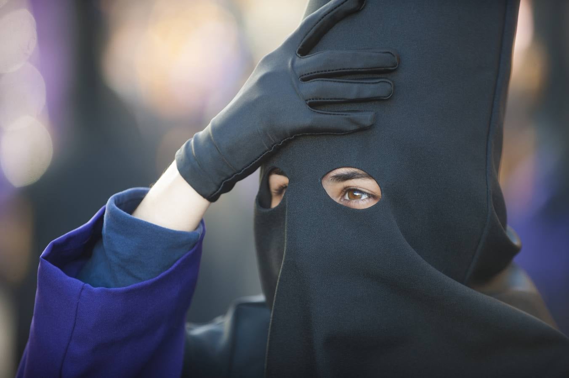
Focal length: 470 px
The blue fabric sleeve at (109, 311): more than 20 centimeters from the lens or not? Answer yes or no.
yes
camera to pixel (406, 225) distance pls
38.3 centimeters
Find the distance between the glove finger at (344, 64) and the camera.
36.6 centimeters
What's the depth of pixel (388, 281) in this frame?
37.6 centimeters
Any idea how far the blue fabric sleeve at (109, 311) is from the glove finger at (344, 64)?
26.6 centimeters
